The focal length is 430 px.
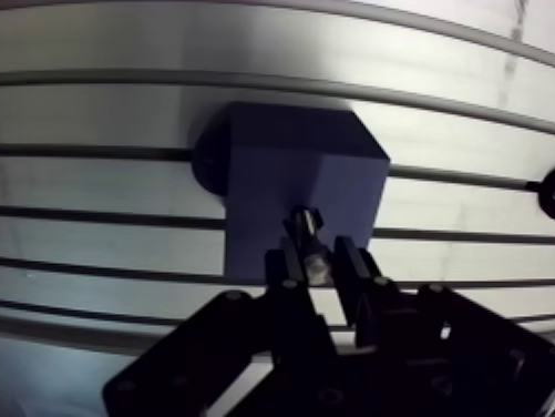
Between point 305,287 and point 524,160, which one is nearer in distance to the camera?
point 305,287

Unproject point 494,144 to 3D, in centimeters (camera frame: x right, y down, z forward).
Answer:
(15.6, -4.5, 27.3)

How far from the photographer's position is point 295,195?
200 mm

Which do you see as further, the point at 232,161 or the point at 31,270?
the point at 31,270

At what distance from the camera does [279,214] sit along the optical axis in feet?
0.671

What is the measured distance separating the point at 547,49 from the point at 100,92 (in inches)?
11.72

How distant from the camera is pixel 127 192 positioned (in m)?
0.269

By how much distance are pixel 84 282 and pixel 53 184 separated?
0.287ft

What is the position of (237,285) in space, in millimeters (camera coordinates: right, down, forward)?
(-30, 58, 317)

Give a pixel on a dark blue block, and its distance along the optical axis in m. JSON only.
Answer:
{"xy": [289, 166], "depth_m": 0.193}

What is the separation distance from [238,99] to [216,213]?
80 mm

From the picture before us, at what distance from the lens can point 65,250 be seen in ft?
0.946

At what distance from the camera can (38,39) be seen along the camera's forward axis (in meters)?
0.208

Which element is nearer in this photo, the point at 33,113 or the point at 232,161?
the point at 232,161

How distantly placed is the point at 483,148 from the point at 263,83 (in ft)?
0.526

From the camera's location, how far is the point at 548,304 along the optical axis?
1.228 ft

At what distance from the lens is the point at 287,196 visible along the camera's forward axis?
7.88 inches

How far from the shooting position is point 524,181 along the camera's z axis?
300 millimetres
